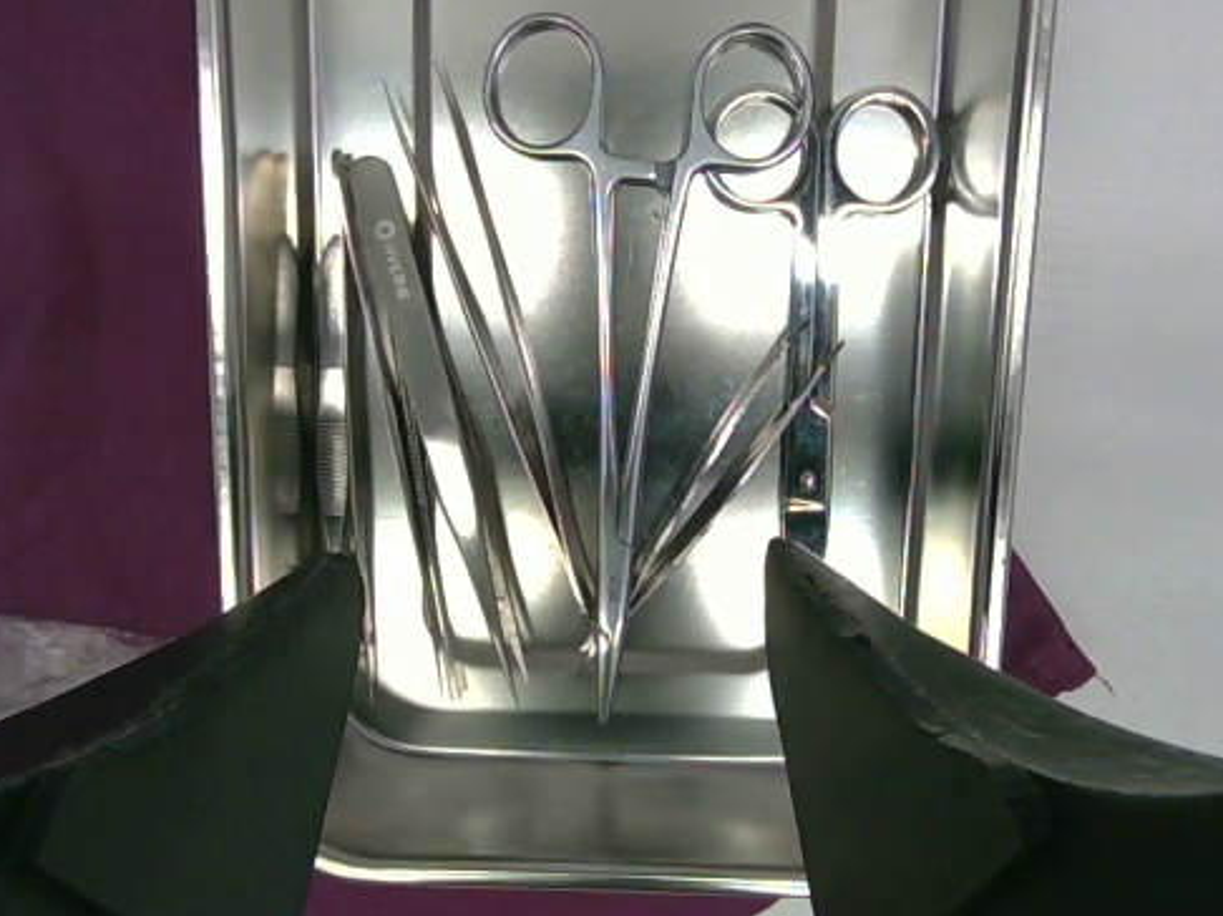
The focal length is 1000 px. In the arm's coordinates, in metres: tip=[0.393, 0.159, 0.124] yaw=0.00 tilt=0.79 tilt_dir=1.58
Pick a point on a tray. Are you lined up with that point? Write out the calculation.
Tray: pixel (257, 210)
Spot straight below the gripper: (580, 490)
Error right in the image ≈ -0.065 m
Error up in the image ≈ 0.063 m
Image right, in the arm's axes = (cos(yaw), sin(yaw)) = (cos(0.00), sin(0.00)) = (1.000, 0.000)
Image up, in the arm's axes = (-sin(yaw), cos(yaw)) = (0.000, 1.000)
Move = error right * image right + error up * image up = -0.065 * (1.000, 0.000) + 0.063 * (0.000, 1.000) = (-0.065, 0.063) m
New position = tip + move = (0.393, 0.159) + (-0.065, 0.063) = (0.328, 0.222) m
Length of the move = sqrt((-0.065)^2 + 0.063^2) = 0.091 m
Lined up (within 0.02 m)? 0.091 >= 0.02, so no
